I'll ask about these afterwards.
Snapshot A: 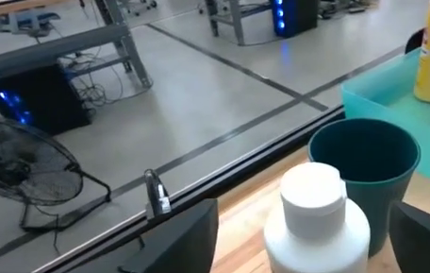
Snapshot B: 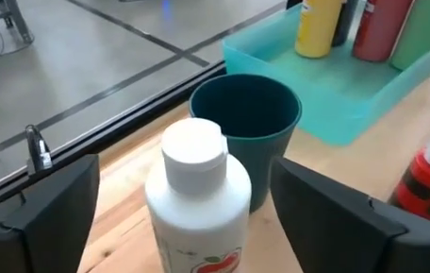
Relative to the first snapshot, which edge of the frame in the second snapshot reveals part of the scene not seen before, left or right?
Right.
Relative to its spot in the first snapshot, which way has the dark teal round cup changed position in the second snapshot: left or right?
Left.
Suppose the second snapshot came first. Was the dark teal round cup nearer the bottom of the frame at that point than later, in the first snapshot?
No.
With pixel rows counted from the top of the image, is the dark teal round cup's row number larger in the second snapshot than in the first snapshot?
No.
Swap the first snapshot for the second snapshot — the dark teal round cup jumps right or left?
Left.
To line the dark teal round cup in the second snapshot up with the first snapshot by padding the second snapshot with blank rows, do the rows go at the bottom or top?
Top.
